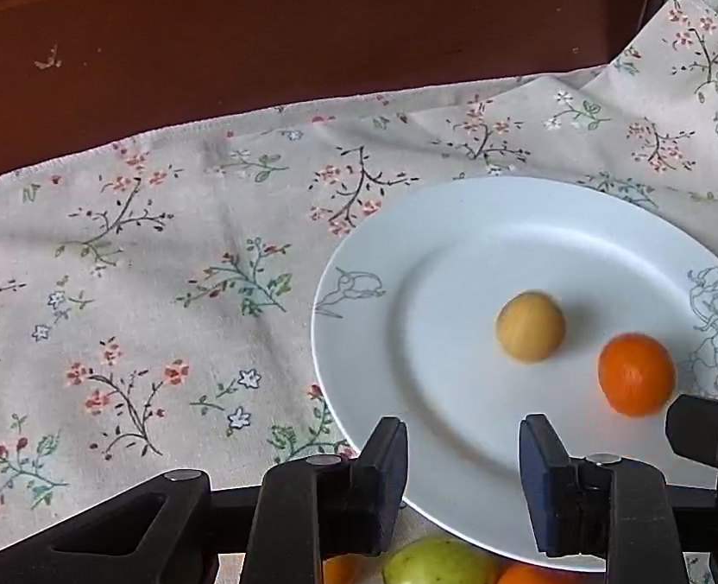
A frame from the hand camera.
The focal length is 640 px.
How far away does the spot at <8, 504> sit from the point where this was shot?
It's roughly 8.3 inches from the lens.
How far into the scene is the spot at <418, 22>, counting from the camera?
13.5 inches from the camera.
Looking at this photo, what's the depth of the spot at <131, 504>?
The depth is 3.6 inches.
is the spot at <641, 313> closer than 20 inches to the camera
yes
